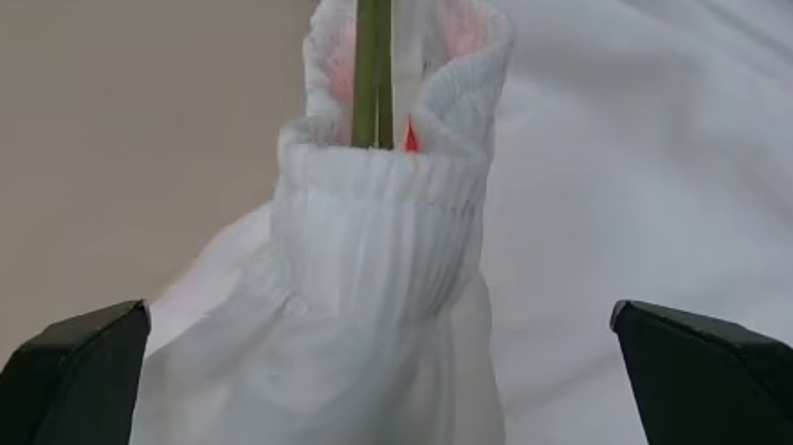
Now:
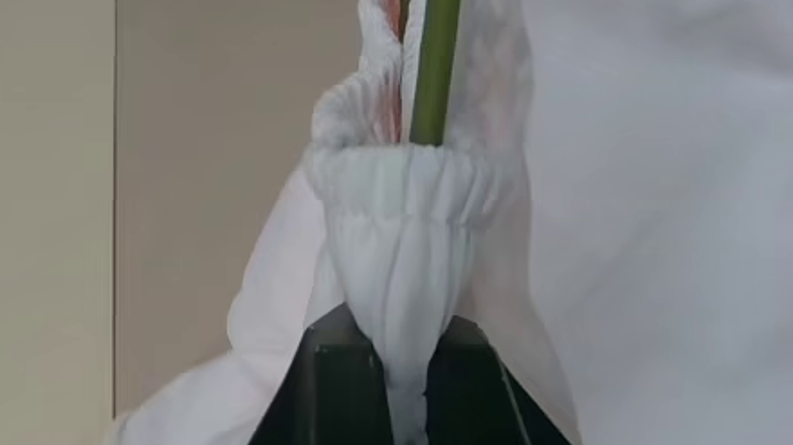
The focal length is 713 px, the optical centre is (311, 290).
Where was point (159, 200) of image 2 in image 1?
out of view
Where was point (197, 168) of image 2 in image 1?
[22, 143]
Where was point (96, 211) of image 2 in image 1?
out of view
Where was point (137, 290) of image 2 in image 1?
out of view
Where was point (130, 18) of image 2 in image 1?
out of view
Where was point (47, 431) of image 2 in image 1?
out of view
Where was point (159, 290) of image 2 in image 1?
out of view
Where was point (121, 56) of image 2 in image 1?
out of view
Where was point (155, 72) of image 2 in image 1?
out of view
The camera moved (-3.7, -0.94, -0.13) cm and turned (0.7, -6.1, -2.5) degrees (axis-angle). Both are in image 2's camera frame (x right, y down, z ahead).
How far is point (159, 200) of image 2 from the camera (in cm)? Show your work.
Same point in image 1: out of view, so can't triangulate
Depth: about 31.5 cm
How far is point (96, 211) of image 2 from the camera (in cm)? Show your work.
Same point in image 1: out of view, so can't triangulate
Depth: about 32.9 cm
